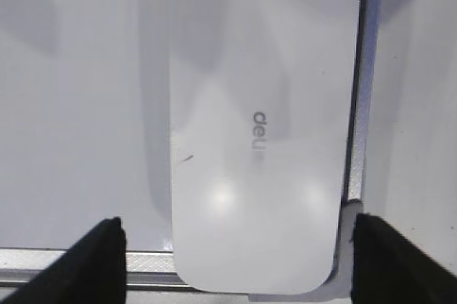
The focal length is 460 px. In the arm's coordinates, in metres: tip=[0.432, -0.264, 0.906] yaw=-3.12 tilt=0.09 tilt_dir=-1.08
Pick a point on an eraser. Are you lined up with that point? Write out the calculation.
Eraser: at (262, 114)
Spot straight below the gripper: (239, 176)
Offset right in the image ~ 0.007 m
Offset up in the image ~ 0.023 m
Image right, in the arm's axes = (cos(yaw), sin(yaw)) = (cos(-3.12), sin(-3.12)) = (-1.000, -0.022)
Image up, in the arm's axes = (-sin(yaw), cos(yaw)) = (0.022, -1.000)
Move = offset right * image right + offset up * image up = 0.007 * (-1.000, -0.022) + 0.023 * (0.022, -1.000) = (-0.006, -0.023) m
Target = tip + move = (0.432, -0.264) + (-0.006, -0.023) = (0.426, -0.287) m
Distance to move = sqrt((-0.006)**2 + (-0.023)**2) = 0.024 m
Lined up (within 0.02 m)? 0.024 >= 0.02, so no
